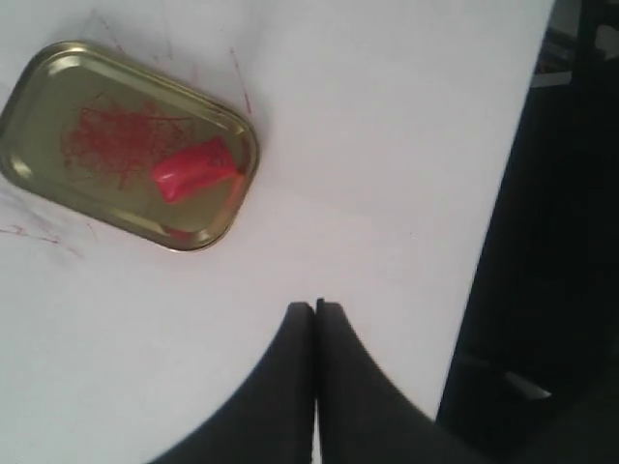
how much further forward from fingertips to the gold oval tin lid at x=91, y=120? 16.7 centimetres.
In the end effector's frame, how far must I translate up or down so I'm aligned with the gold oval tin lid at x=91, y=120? Up: 2.5 centimetres.
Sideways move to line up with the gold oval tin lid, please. Left: 12.2 centimetres.
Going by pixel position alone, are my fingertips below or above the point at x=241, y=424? Above.
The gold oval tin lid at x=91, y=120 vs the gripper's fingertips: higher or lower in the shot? Higher.
